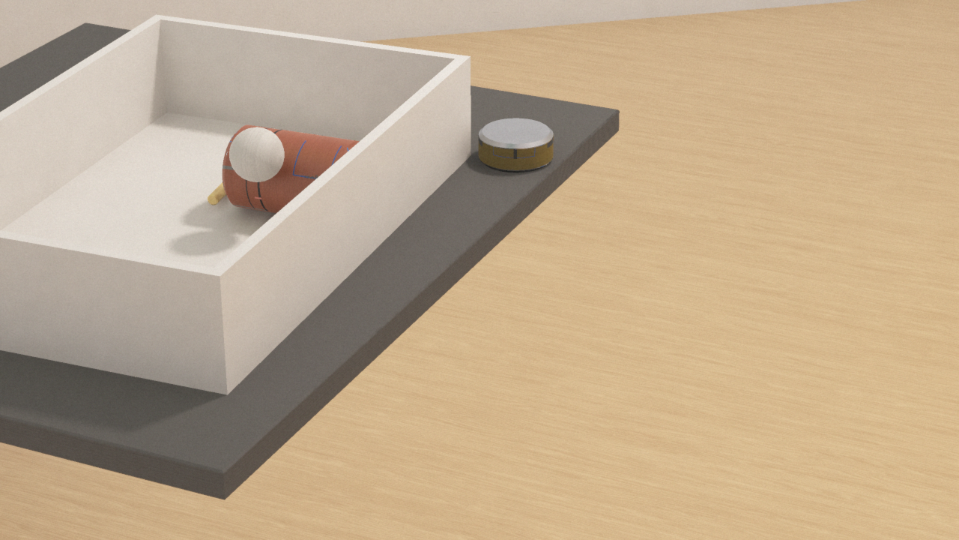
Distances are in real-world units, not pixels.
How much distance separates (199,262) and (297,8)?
3.085 m

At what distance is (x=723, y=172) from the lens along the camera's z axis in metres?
4.532

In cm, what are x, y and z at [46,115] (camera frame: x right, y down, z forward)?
(-46.8, -16.6, 230.6)

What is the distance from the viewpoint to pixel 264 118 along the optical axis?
250.9cm

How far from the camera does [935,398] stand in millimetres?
3648

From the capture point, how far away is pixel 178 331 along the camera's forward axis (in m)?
1.930

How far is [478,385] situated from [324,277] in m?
1.611

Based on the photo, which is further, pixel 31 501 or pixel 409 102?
pixel 31 501

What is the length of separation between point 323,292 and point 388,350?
1.711 metres

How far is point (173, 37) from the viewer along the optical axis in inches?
98.82

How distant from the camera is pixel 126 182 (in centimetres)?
236.8

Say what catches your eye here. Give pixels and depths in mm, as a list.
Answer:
- ball [256,154]: 2184 mm

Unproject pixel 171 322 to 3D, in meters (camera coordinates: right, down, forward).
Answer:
(-0.279, 0.048, 1.930)

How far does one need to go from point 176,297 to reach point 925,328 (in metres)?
2.246

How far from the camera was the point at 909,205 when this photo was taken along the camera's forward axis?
14.351 feet

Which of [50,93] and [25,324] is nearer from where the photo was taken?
[25,324]

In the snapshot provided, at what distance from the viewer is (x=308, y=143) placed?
2.239 meters

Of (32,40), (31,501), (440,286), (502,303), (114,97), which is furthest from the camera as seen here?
(32,40)
